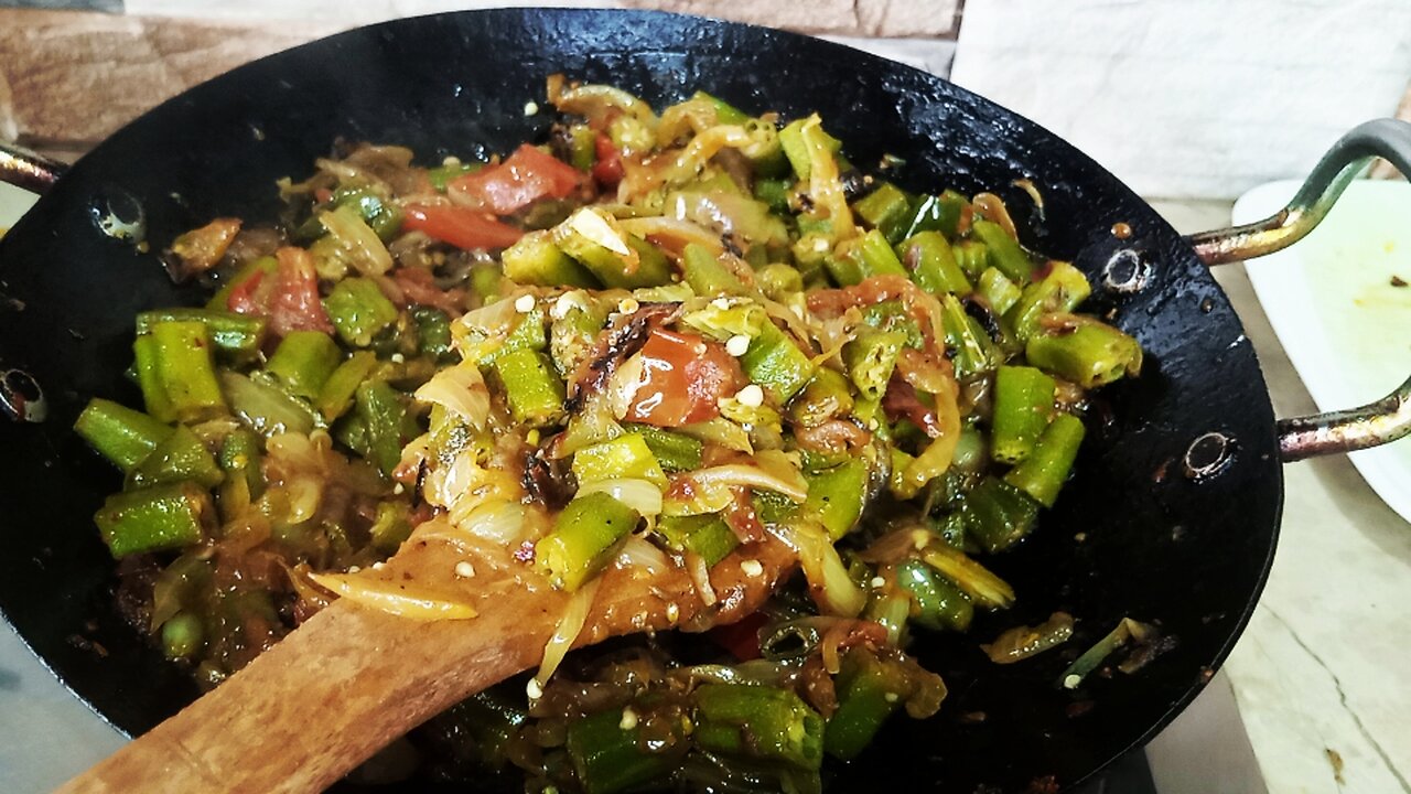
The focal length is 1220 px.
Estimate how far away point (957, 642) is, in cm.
27.9
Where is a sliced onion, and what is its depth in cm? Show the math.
Location: (394, 598)
Endpoints: (309, 577), (473, 617)
Span in pixels = √((473 − 309)² + (617 − 577)²) = 169 px
Real span ≈ 3.2 cm
Distance = focal length × real span ÷ span in pixels = 1220 × 3.2 ÷ 169 = 23.1 cm
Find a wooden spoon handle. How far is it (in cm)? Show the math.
Location: (391, 682)
Endpoints: (64, 789), (792, 557)
Span in pixels = √((792 − 64)² + (789 − 557)²) = 764 px
Real span ≈ 13.9 cm
Distance = focal length × real span ÷ span in pixels = 1220 × 13.9 ÷ 764 = 22.2 cm
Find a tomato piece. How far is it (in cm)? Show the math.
Location: (517, 181)
Endpoints: (448, 192), (579, 171)
Span in pixels = √((579 − 448)² + (192 − 171)²) = 133 px
Real span ≈ 3.8 cm
Distance = focal length × real span ÷ span in pixels = 1220 × 3.8 ÷ 133 = 34.9 cm
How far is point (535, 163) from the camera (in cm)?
34.6
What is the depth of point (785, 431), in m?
0.274
